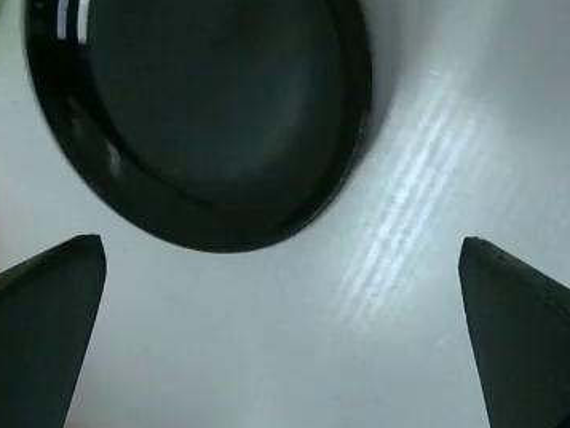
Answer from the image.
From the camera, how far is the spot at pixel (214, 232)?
Measured from the camera, the spot at pixel (214, 232) is 26.0 centimetres away.

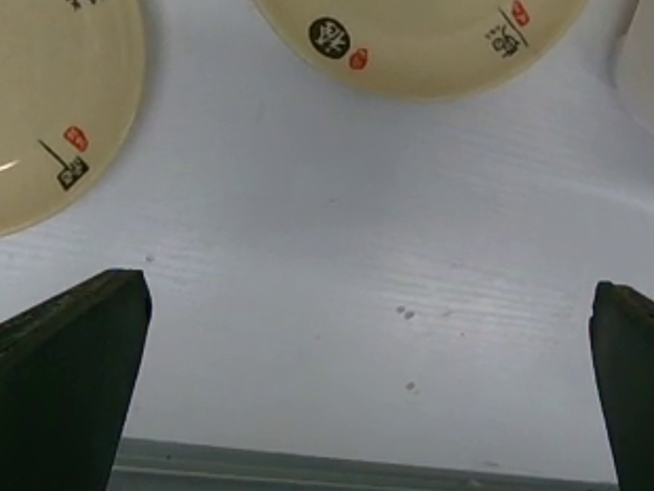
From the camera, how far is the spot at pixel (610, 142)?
Measured from the camera, the spot at pixel (610, 142) is 36.9 centimetres away.

